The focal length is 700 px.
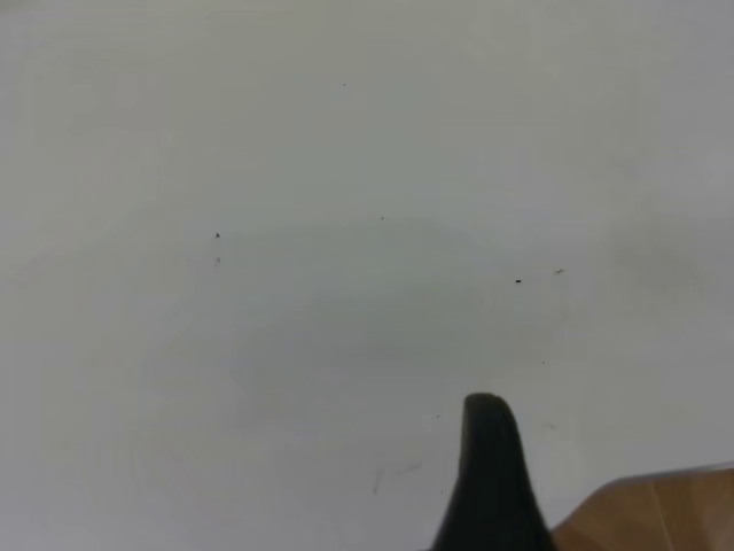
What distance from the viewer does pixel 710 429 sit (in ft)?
1.376

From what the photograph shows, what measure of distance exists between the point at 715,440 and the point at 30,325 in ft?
1.438

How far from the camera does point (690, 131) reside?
514mm

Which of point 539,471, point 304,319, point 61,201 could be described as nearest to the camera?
point 539,471

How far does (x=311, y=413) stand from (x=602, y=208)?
244 mm

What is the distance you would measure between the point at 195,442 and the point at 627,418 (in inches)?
10.33

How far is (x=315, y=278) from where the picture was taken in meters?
0.479

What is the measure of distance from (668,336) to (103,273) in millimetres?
377

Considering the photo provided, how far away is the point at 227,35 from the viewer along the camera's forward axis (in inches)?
23.01

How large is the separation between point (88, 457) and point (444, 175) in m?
0.302

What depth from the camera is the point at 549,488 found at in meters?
0.410

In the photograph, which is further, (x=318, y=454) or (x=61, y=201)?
(x=61, y=201)

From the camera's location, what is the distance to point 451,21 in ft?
1.895

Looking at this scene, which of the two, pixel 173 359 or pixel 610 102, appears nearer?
pixel 173 359

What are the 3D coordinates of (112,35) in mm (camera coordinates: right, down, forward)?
(-218, -207, 590)

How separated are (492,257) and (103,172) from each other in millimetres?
294

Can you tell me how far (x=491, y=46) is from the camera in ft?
1.847

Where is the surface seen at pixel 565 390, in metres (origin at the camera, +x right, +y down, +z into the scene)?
(0.118, 0.066, 0.435)

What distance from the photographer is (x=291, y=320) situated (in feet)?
1.527

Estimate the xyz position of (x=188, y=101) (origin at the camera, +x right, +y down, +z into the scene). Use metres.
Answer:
(-0.146, -0.143, 0.555)

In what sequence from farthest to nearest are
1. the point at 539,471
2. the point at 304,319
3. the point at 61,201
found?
the point at 61,201 → the point at 304,319 → the point at 539,471

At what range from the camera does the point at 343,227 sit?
0.496 meters

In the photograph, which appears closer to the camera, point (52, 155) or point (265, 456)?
point (265, 456)
